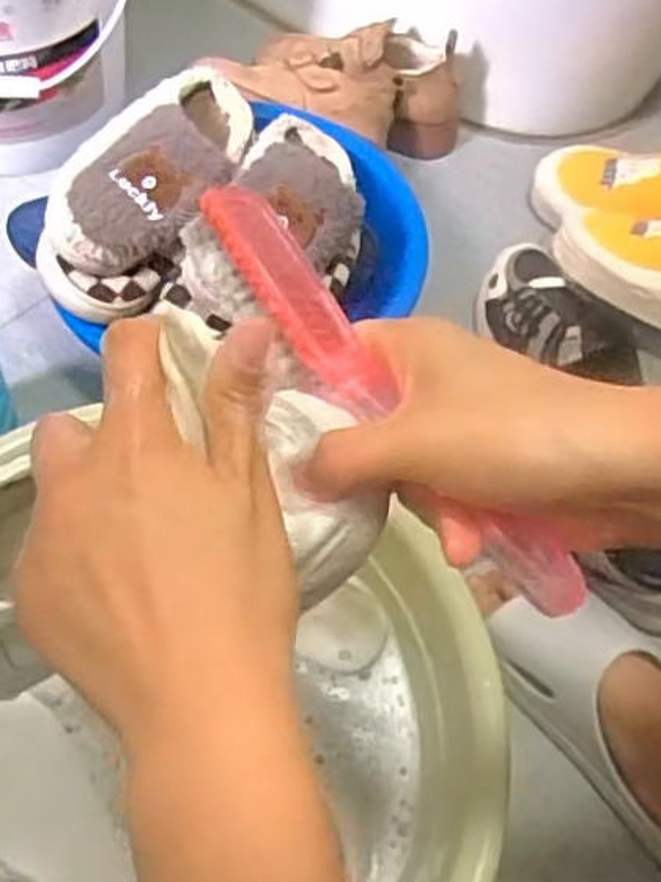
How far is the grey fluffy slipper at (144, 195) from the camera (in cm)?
80.2
